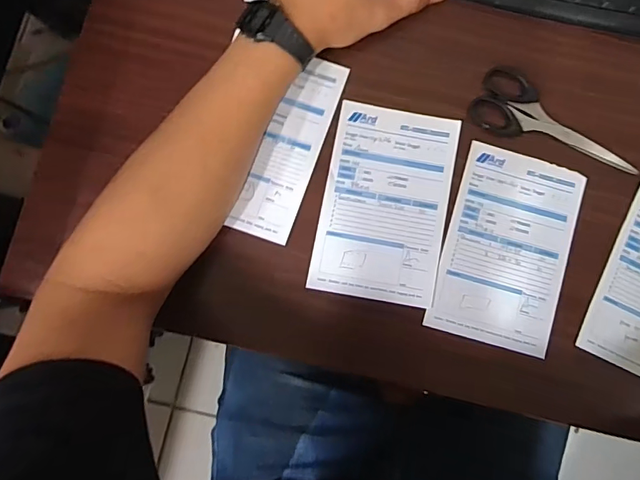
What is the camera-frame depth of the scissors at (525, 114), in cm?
41.1
